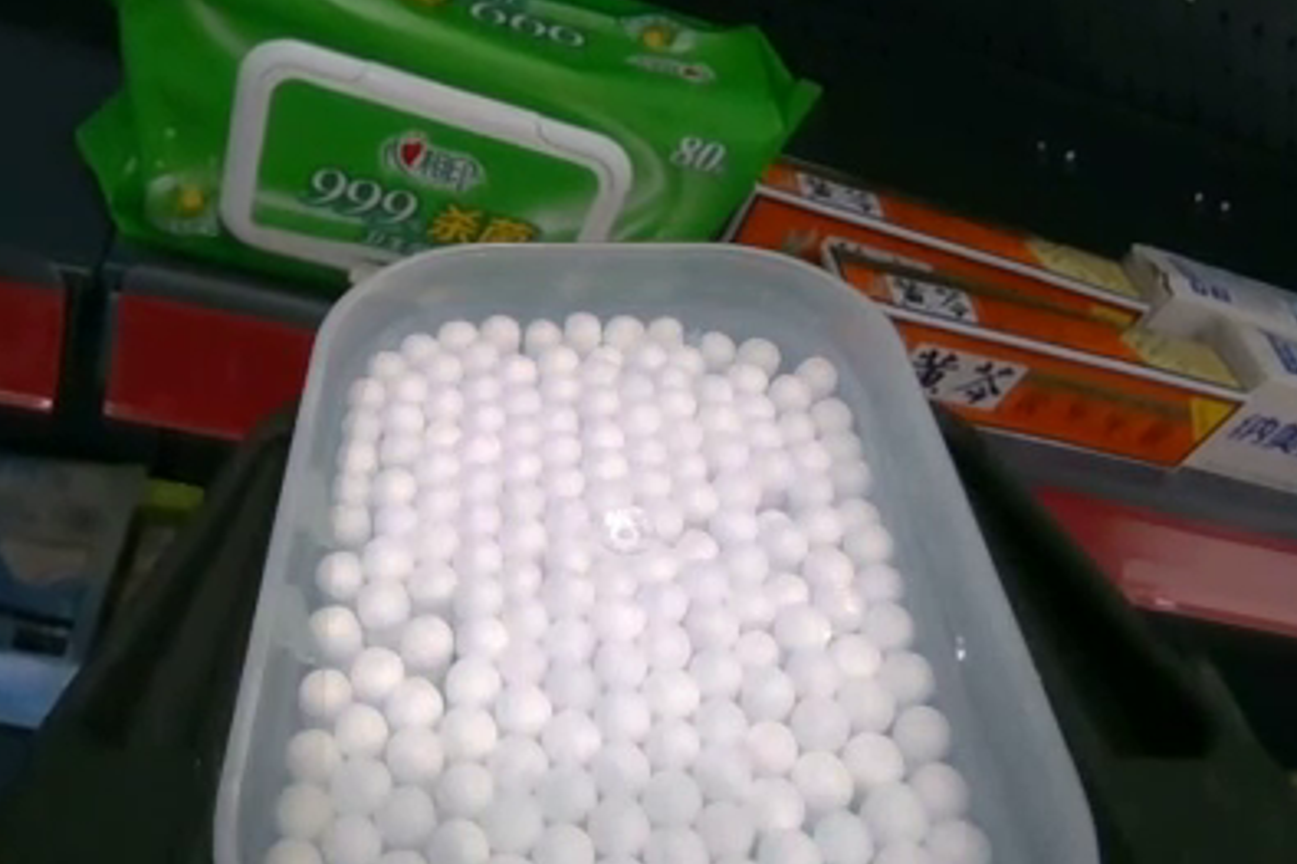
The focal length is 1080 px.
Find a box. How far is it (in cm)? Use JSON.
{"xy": [1055, 379], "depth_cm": 41.9}
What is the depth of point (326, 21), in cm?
28.6
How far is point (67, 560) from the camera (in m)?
0.70
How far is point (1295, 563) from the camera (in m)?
0.45
